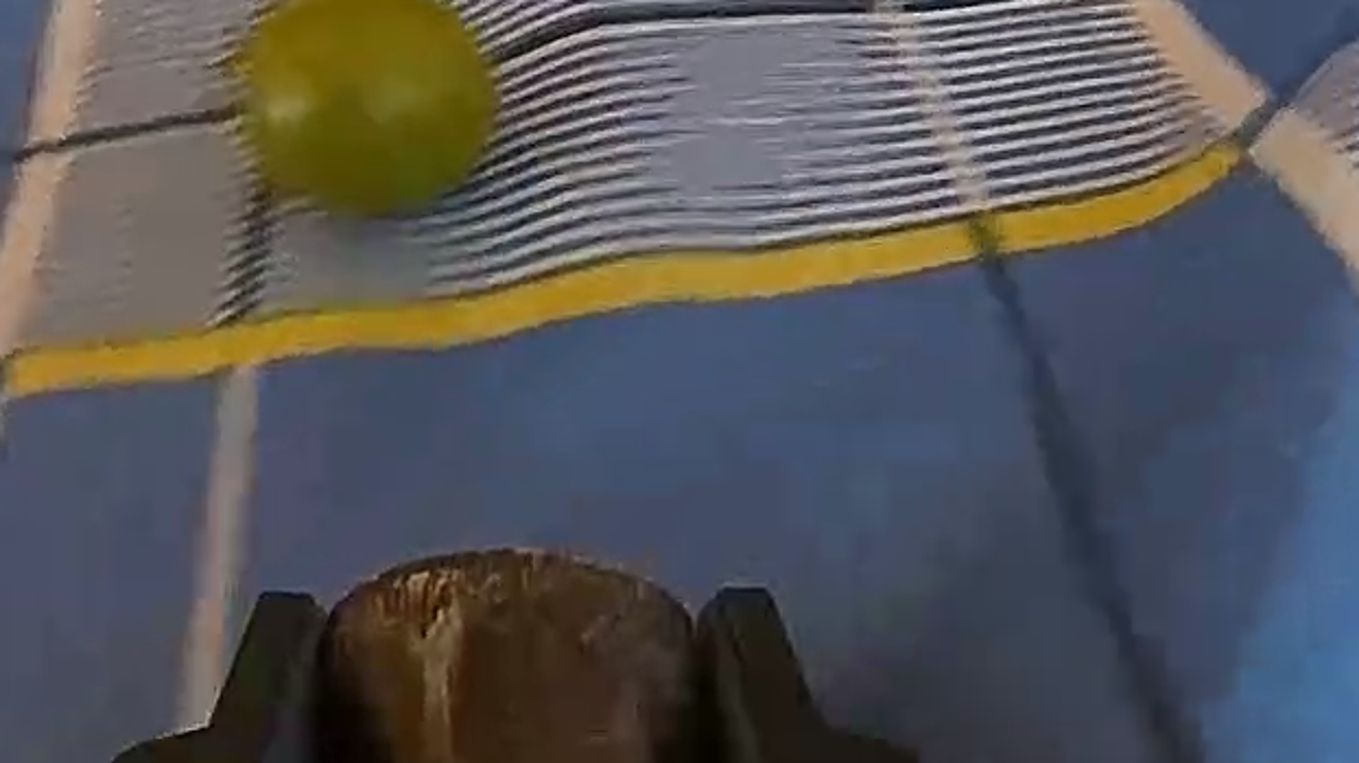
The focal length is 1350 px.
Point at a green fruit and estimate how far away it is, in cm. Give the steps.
Position in the image: (370, 119)
Endpoints: (235, 99), (499, 88)
Span in pixels = sqrt((499 - 235)**2 + (99 - 88)**2) = 264 px
True span ~ 3.3 cm
Distance = focal length * true span / span in pixels = 1350 * 3.3 / 264 = 16.9 cm
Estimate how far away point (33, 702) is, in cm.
13.3
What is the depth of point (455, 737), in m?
0.098
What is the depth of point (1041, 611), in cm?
11.9
